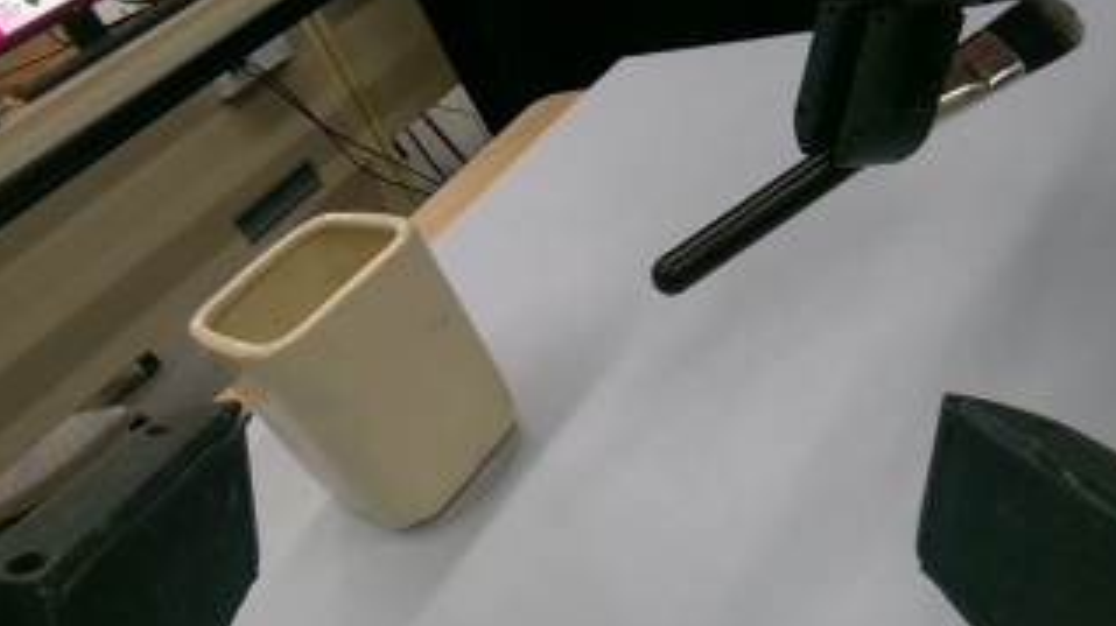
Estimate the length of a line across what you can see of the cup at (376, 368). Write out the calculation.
Physical size ≈ 12.8 cm
Opposite edges: (273, 248), (471, 479)
Size in the image = √((471 - 273)² + (479 - 248)²) = 304 px
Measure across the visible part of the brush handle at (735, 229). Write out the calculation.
Physical size ≈ 5.9 cm
Opposite edges: (657, 283), (830, 166)
Size in the image = √((830 - 657)² + (283 - 166)²) = 209 px
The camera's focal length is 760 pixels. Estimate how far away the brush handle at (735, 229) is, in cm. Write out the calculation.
Distance from the camera = focal length · physical size / size in the image = 760 · 5.9 / 209 = 21.5 cm
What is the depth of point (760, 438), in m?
0.282
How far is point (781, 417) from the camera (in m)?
0.285
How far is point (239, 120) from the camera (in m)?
1.428
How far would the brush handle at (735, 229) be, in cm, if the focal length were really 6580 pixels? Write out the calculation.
Distance from the camera = focal length · physical size / size in the image = 6580 · 5.9 / 209 = 185.8 cm
